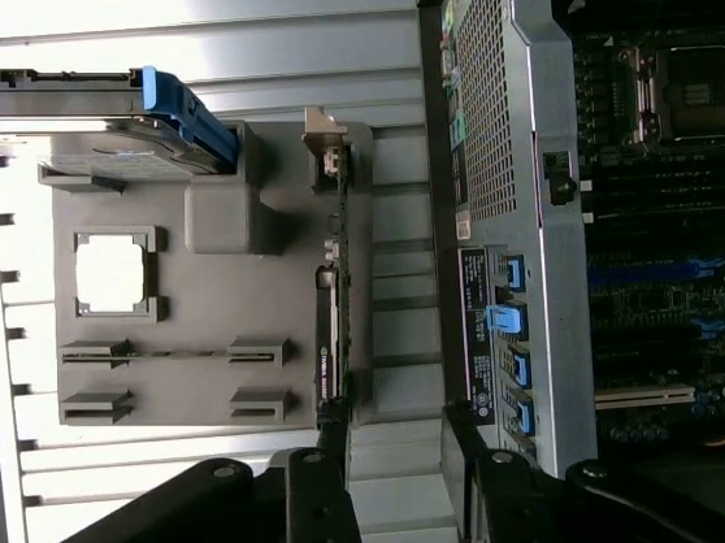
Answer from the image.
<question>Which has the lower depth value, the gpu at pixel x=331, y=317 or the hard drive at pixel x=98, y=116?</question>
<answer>hard drive</answer>
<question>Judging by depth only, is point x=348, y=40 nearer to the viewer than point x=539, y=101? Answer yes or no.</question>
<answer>No.</answer>
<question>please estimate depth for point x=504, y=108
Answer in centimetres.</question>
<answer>21.8</answer>
